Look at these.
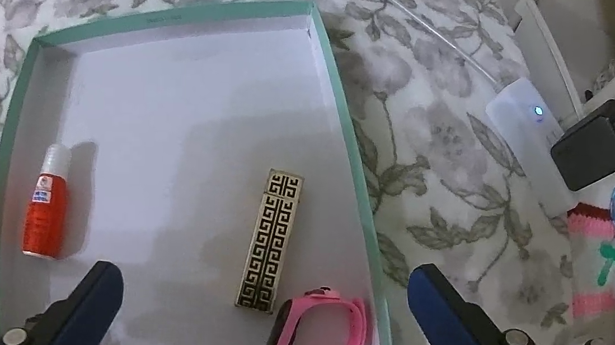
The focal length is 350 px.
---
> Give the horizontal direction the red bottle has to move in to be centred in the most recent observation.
right
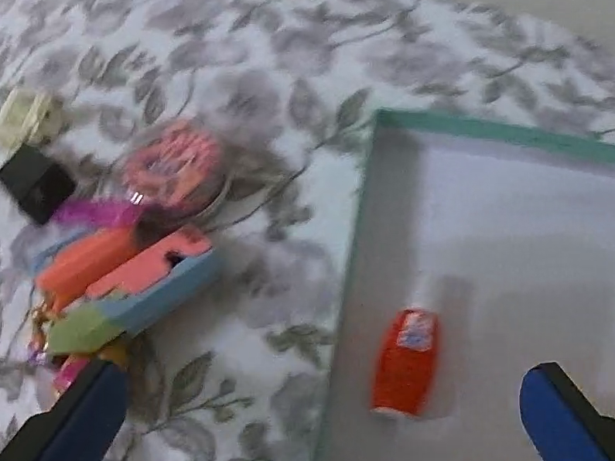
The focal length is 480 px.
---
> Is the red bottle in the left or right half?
right
